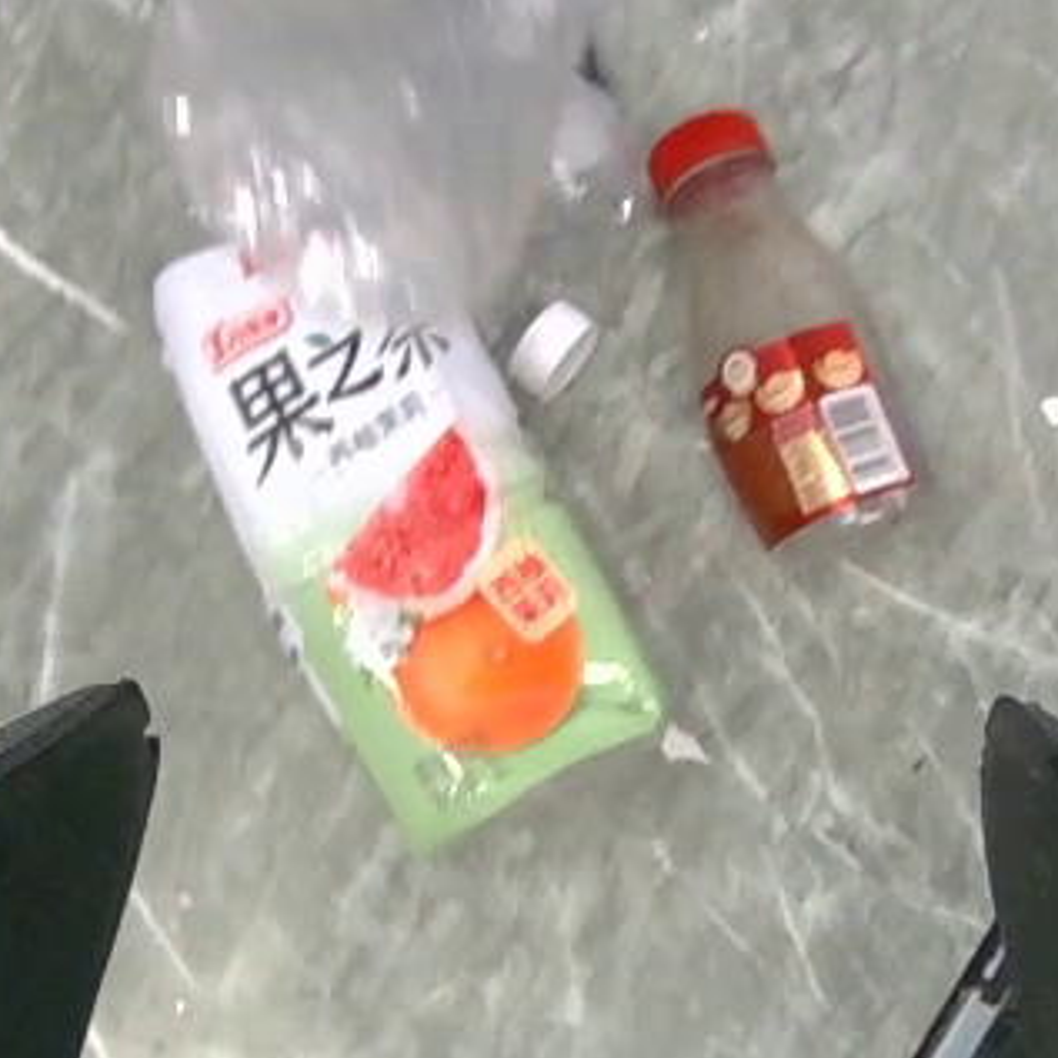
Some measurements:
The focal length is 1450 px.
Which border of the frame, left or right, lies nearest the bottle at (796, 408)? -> right
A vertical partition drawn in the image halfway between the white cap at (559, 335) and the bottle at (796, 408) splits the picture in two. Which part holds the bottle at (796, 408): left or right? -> right
